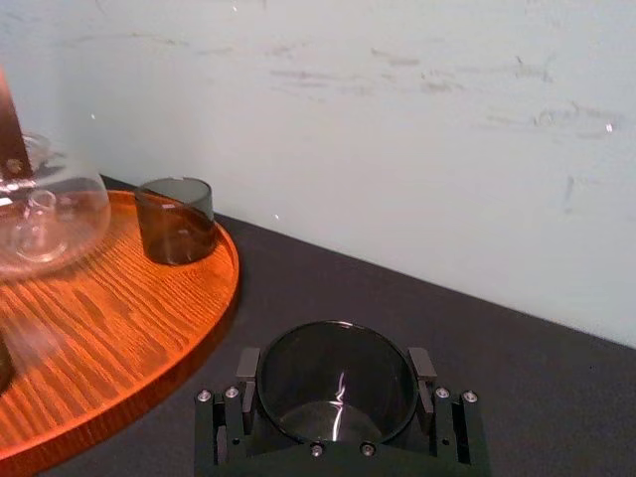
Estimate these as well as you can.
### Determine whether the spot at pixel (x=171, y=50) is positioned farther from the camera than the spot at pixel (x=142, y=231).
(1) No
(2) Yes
(2) Yes

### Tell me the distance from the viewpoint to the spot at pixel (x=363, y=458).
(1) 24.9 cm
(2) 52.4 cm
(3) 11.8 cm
(3) 11.8 cm

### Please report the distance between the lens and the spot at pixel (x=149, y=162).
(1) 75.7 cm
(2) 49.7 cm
(2) 49.7 cm

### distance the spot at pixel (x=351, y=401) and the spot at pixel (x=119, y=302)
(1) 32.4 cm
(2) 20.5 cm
(2) 20.5 cm

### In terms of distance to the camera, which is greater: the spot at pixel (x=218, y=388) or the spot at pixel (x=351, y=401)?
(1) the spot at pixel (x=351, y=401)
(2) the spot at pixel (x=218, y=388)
(2) the spot at pixel (x=218, y=388)

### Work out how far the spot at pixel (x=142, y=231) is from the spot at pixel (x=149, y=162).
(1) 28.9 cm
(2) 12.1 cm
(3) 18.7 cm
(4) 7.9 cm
(3) 18.7 cm

